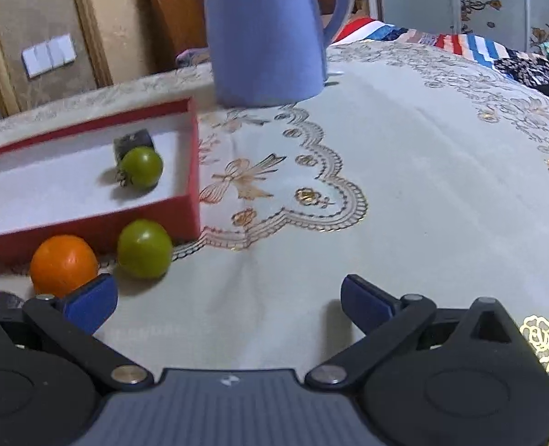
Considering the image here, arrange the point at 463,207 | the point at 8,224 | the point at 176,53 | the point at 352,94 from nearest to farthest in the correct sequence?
1. the point at 463,207
2. the point at 8,224
3. the point at 352,94
4. the point at 176,53

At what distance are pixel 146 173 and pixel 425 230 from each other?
0.20 meters

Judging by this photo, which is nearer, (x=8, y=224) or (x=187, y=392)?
(x=187, y=392)

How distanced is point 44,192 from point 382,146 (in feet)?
1.05

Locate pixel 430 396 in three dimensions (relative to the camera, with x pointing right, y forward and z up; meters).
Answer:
(0.029, 0.051, -0.032)

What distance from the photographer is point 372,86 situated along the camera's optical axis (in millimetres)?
416

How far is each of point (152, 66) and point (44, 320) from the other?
4.338ft

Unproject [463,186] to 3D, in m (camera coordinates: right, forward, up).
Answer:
(0.144, 0.228, 0.024)

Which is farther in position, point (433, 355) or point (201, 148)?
point (201, 148)

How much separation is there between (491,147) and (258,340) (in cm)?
27.1

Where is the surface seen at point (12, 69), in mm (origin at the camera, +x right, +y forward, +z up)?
(-767, 710, 448)

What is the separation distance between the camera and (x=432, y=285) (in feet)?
0.54

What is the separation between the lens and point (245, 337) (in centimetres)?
15.3

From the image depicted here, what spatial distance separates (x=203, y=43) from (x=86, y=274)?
1.23 m

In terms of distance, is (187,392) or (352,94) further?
(352,94)

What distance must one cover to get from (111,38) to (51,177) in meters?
0.97

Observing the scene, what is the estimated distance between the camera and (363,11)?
87.46 inches

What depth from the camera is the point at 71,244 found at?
0.17m

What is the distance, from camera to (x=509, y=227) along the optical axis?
0.19m

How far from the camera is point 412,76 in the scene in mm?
444

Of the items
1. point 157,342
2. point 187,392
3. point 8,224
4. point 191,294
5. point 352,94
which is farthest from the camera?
point 352,94

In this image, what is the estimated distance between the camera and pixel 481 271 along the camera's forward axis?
0.544 feet

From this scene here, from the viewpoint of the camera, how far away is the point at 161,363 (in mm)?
142
